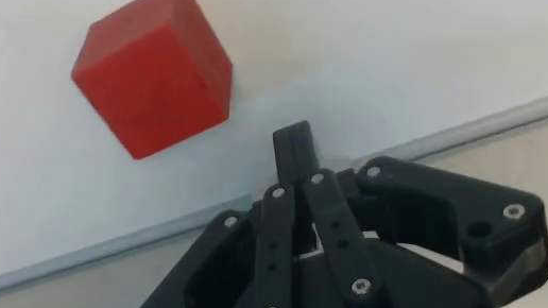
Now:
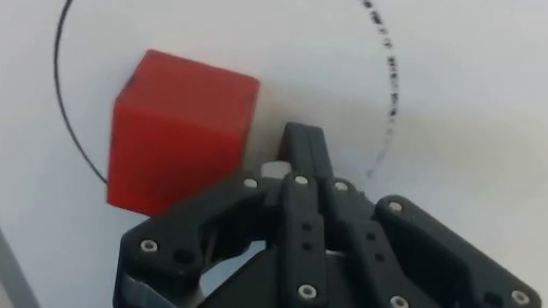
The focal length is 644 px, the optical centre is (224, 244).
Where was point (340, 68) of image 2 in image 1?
out of view
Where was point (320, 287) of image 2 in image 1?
moved
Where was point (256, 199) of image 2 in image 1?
moved
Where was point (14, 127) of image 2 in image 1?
out of view
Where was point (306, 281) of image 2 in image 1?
moved
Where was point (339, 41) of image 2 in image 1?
out of view
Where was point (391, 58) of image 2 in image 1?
out of view
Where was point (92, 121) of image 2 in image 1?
out of view
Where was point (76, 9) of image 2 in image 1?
out of view
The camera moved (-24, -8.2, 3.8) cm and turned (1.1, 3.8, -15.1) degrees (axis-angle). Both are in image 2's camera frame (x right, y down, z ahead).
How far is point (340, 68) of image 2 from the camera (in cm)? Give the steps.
Same point in image 1: out of view, so can't triangulate
Estimated depth ≈ 26.4 cm
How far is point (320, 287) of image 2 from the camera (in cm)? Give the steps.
Same point in image 1: it moved, so can't triangulate
Estimated depth ≈ 14.4 cm
